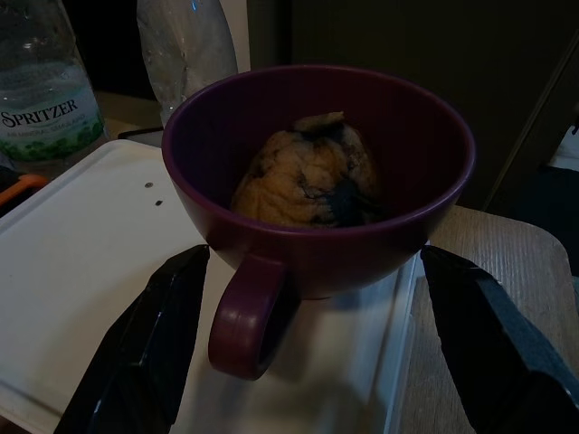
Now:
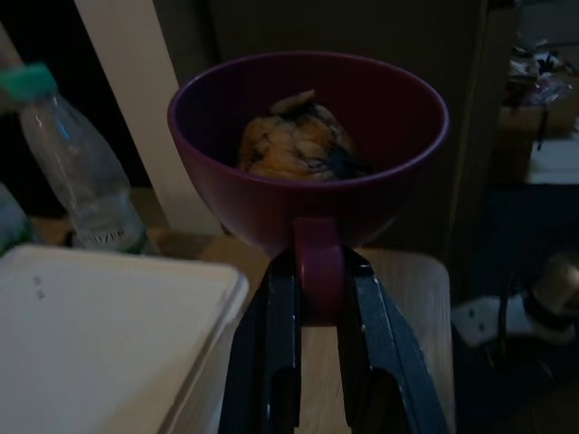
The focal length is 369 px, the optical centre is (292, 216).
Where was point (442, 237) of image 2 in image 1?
[482, 206]
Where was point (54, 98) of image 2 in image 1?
out of view
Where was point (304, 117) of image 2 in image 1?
moved
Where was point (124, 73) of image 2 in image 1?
out of view
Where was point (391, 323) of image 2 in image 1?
on the gripper
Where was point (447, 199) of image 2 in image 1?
[499, 169]
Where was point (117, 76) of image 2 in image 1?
out of view
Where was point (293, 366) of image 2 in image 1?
on the gripper
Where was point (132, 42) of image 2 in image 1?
out of view
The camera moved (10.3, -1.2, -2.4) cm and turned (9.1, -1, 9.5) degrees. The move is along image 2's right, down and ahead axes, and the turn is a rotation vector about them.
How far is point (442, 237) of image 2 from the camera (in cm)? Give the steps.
Match in image 1: (482, 206)
Lens distortion: small
Corrected for the turn = (482, 206) rotated by (-9.1, 1, -9.5) degrees = (491, 233)
Disparity in x = 491 - 442 = 49 px
Pixels from centre = 491 - 292 = 199 px
Depth = (focal length × move right - pixels from centre × move ahead) / disparity = (369 × 10.3 - 199 × (-2.4)) / 49 = (3800.7 - (-477.6)) / 49 = 4278.3 / 49 = 87.3 cm
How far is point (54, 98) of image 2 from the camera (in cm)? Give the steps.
Match in image 1: out of view, so can't triangulate
Depth ≈ 27.5 cm
